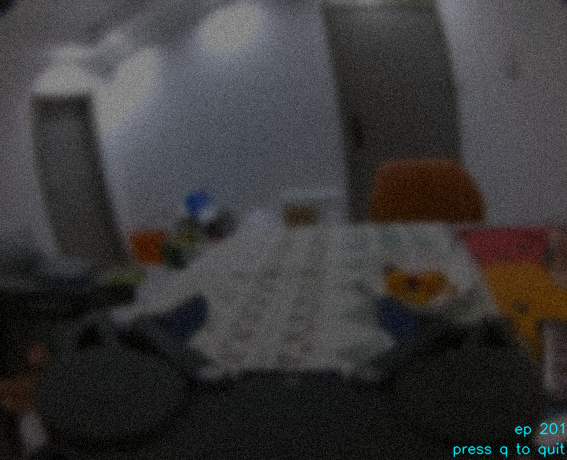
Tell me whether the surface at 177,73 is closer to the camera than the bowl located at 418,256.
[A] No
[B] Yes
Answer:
A
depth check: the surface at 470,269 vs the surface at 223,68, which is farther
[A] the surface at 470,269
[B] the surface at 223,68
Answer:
B
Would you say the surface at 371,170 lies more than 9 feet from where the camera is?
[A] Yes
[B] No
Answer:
B
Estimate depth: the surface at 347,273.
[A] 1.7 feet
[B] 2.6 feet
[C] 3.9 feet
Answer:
A
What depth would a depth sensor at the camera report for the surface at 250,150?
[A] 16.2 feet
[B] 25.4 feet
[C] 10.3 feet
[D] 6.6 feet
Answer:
D
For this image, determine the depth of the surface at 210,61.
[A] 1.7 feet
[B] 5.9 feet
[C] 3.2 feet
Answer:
B
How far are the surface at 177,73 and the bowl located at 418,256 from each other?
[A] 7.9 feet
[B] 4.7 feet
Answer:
A
